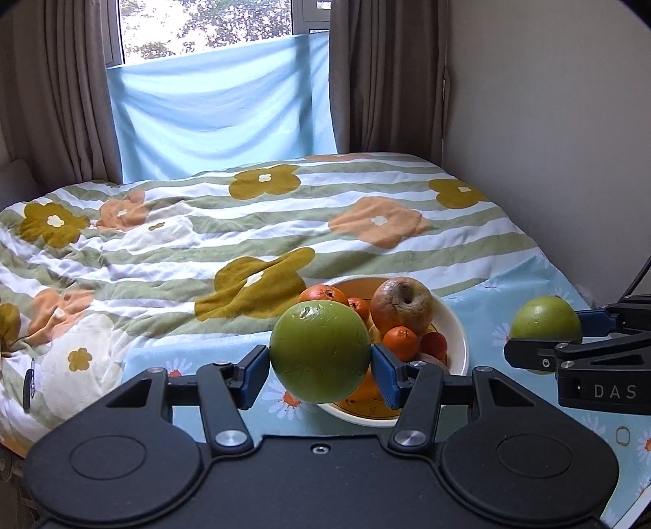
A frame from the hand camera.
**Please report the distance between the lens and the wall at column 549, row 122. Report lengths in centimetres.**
68.2 centimetres.

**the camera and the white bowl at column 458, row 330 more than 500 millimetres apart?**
No.

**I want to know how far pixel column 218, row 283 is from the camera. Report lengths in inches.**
28.0 inches.

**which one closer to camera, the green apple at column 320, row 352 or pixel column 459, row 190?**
The green apple at column 320, row 352.

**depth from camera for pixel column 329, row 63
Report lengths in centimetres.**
110.1 centimetres.

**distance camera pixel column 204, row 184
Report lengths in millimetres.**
1045 millimetres.

